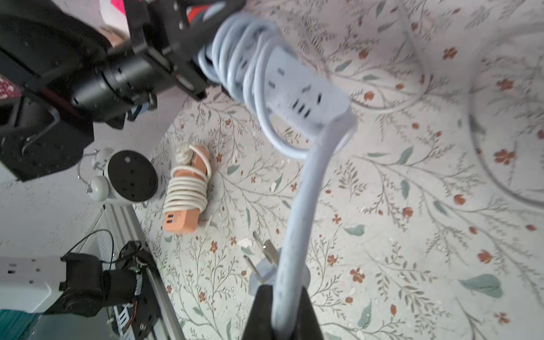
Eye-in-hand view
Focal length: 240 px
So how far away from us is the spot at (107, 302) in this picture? Around 46.3 centimetres
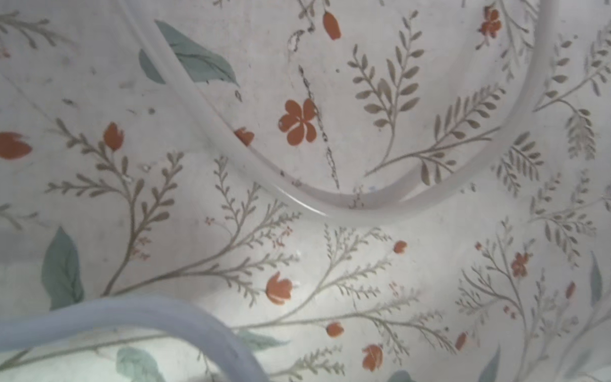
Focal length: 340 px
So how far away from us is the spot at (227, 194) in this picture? Around 11.7 centimetres
